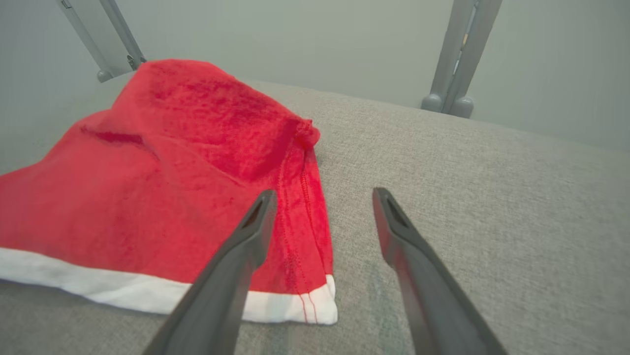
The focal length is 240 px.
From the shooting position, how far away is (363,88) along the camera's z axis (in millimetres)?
593

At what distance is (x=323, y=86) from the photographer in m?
0.633

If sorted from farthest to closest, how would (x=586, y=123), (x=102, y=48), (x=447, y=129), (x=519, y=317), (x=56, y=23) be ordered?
(x=102, y=48) → (x=56, y=23) → (x=586, y=123) → (x=447, y=129) → (x=519, y=317)

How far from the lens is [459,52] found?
461 millimetres

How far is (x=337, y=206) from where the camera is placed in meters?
0.176

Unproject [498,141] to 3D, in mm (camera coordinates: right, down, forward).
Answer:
(179, -34, 233)

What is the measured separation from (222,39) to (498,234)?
755 mm

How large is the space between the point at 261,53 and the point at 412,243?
0.688 meters

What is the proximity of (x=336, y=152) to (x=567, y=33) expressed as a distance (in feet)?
1.554

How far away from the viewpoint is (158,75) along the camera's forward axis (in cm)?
14.7

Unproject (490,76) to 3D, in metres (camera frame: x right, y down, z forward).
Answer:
(0.346, -0.198, 0.466)

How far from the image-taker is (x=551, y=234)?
15.3 centimetres

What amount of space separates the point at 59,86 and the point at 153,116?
85.8cm

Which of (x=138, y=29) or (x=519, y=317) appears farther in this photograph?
(x=138, y=29)

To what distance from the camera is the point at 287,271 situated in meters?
0.139

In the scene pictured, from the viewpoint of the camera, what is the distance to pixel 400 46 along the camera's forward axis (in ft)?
1.625

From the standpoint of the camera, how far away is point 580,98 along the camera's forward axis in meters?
0.419

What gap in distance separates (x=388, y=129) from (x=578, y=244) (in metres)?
0.165

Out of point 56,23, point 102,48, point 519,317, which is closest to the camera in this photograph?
point 519,317

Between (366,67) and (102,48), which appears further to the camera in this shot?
(102,48)

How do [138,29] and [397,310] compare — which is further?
[138,29]

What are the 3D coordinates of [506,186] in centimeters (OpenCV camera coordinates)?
(14.8, 0.7, 18.3)

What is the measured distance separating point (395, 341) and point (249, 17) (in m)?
0.695
